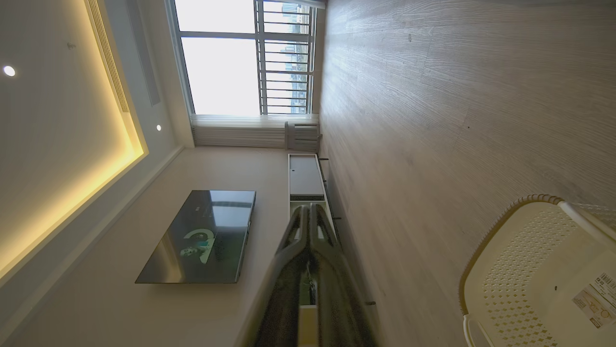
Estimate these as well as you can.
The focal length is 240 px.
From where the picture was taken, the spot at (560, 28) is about 16.1 inches away.
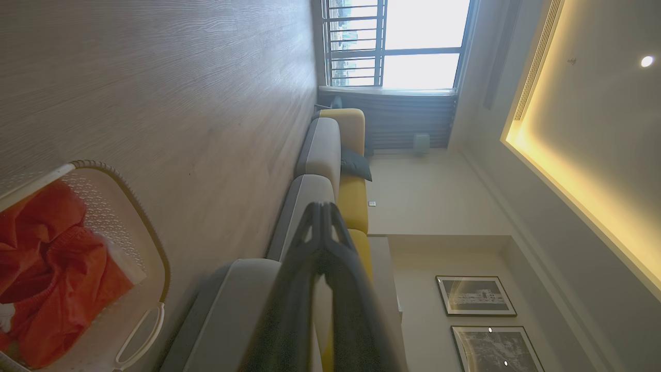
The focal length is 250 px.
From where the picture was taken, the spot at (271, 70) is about 63.5 inches away.
